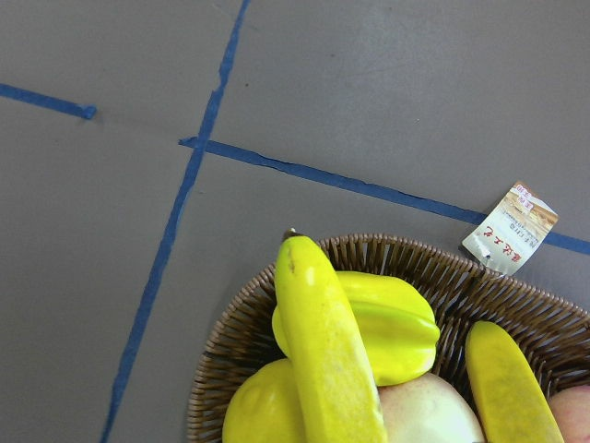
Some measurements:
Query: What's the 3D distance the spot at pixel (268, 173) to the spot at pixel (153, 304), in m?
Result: 0.132 meters
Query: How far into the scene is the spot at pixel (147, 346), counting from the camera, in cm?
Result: 31.5 centimeters
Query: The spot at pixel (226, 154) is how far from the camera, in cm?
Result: 33.8 centimeters
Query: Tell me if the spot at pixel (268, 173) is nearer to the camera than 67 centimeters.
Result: Yes
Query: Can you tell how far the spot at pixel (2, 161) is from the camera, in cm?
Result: 33.6 centimeters
